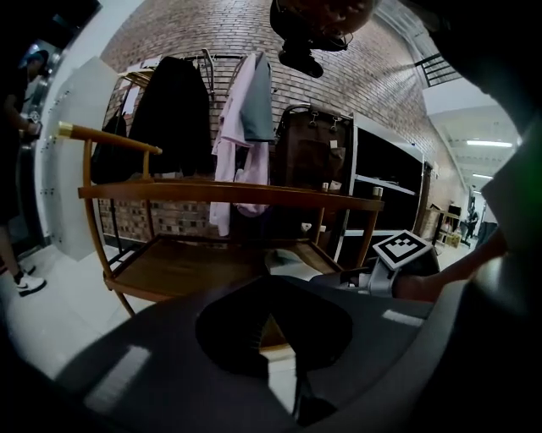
Input: Could you figure out which of pixel (279, 192) and pixel (217, 132) is farther away?
Output: Pixel (217, 132).
Input: What's the camera depth reading for pixel (335, 165) (cm)?
Output: 49.0 cm.
Input: How far off is pixel (187, 203) from whoever took this picture (cm)?
Output: 83.2 cm.
Input: Length of the straight line joining pixel (152, 189) and pixel (225, 189) (cm)?
Output: 9.8 cm.
Input: Work out which of pixel (222, 278) and pixel (152, 189) is closer to the camera.
Output: Pixel (152, 189).
Input: From the camera, how far is pixel (225, 189) (cm)?
Output: 15.1 cm.
Input: Estimate, in the real 3D scene, the distance from pixel (279, 192) to pixel (335, 165). [cm]
Output: 45.6 cm.
